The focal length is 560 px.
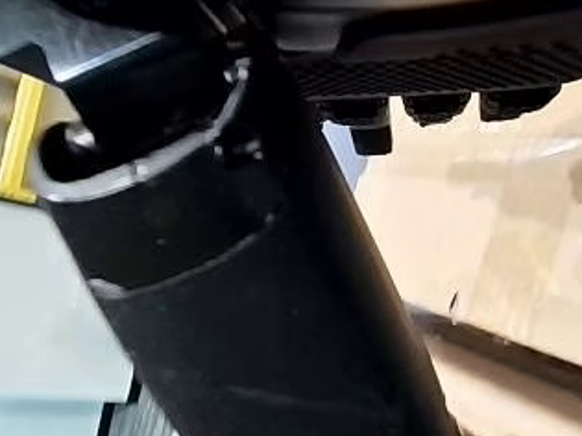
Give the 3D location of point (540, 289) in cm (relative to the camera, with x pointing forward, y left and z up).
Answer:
(22.7, -10.7, -3.1)

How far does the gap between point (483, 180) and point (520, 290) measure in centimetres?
6.2

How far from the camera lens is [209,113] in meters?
0.059

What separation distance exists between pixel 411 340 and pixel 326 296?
1.6 centimetres

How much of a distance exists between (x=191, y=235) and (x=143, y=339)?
0.049 feet

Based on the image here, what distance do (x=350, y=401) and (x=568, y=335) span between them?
0.588 ft

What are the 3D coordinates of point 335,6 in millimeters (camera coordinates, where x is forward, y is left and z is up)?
(57, -5, 21)

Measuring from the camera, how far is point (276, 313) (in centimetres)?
6.4

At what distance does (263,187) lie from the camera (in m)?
0.059

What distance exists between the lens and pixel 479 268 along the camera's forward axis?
0.259m

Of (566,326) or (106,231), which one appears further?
(566,326)

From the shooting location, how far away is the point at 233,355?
0.067m

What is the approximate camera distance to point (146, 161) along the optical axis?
0.061m

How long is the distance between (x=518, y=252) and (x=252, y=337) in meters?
0.207

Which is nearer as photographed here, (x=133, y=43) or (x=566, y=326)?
(x=133, y=43)

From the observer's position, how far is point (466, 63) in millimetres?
72

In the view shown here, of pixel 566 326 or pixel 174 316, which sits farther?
pixel 566 326

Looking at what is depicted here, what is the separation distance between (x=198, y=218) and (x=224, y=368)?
0.063 feet

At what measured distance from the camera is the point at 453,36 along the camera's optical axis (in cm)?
6.2

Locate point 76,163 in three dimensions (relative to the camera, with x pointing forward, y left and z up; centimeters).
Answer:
(6.6, 2.3, 0.6)

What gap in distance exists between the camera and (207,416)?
7.1cm
